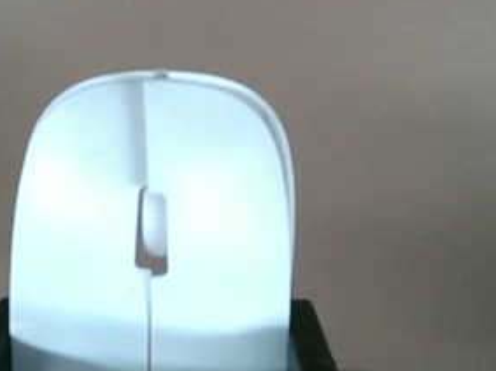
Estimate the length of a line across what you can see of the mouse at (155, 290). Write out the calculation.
Actual size ≈ 5.7 cm
Endpoints: (9, 290), (290, 290)
Apparent size = 290 − 9 = 281 px
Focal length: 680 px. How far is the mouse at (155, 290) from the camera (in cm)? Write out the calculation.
Depth = focal length × actual size ÷ apparent size = 680 × 5.7 ÷ 281 = 13.8 cm
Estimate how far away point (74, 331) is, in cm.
13.5
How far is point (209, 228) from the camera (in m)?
0.134
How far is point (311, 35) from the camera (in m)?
0.355
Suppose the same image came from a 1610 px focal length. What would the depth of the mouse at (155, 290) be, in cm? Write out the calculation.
Depth = focal length × actual size ÷ apparent size = 1610 × 5.7 ÷ 281 = 32.7 cm
